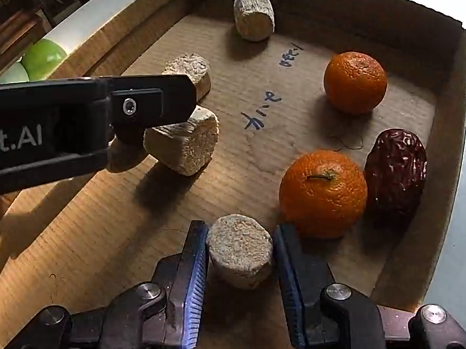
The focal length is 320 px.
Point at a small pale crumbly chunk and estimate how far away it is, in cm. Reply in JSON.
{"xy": [186, 145], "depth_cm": 13.2}
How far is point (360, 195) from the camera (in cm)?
11.5
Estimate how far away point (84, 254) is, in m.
0.139
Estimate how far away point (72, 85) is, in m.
0.054
